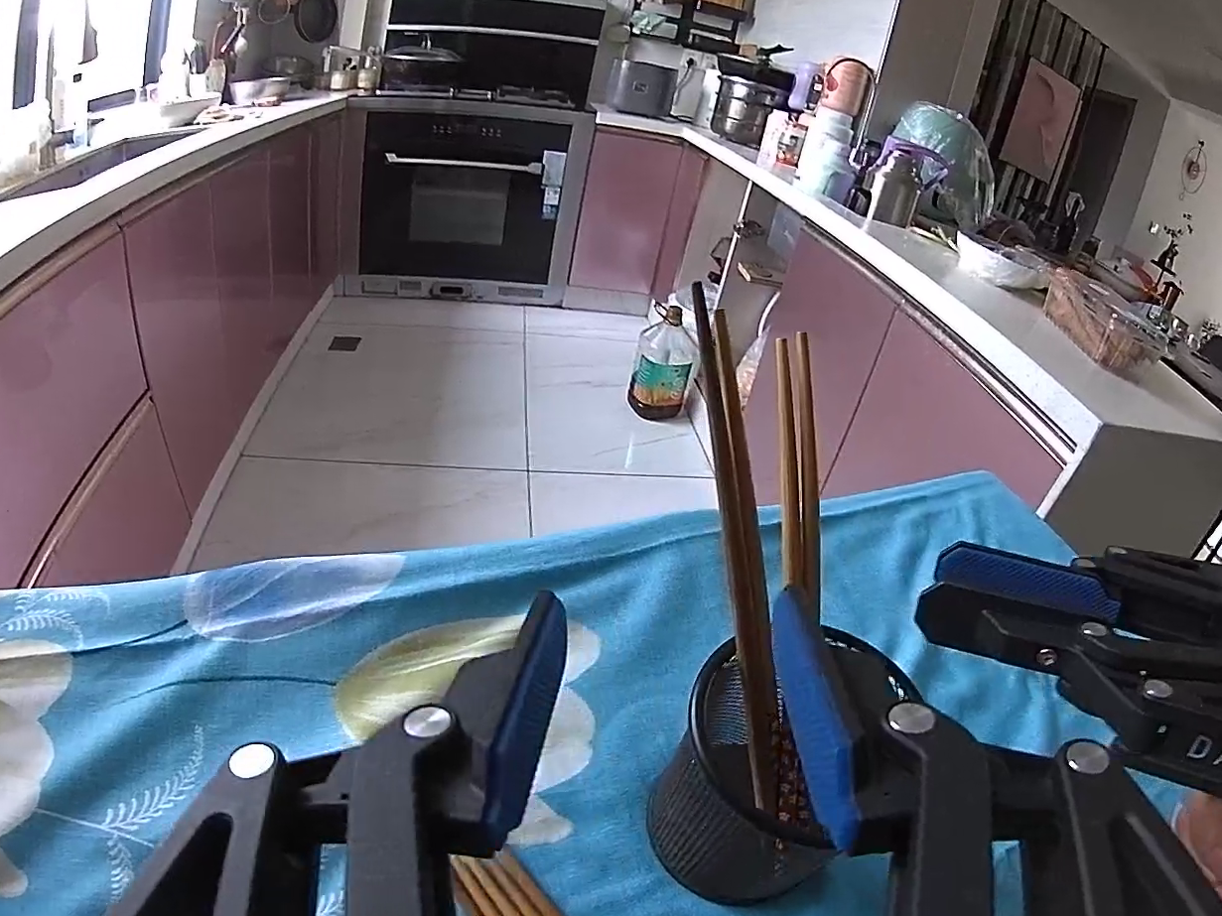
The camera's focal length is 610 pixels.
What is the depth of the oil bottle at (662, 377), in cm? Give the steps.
Real size: about 36.4 cm
Endpoints: (653, 420), (678, 301)
Size in pixels = sqrt((678 - 653)^2 + (420 - 301)^2) = 122 px
Depth = focal length * real size / size in pixels = 610 * 36.4 / 122 = 182.0 cm
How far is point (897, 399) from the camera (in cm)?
90.5
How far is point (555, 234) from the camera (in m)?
2.19
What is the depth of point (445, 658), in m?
0.27
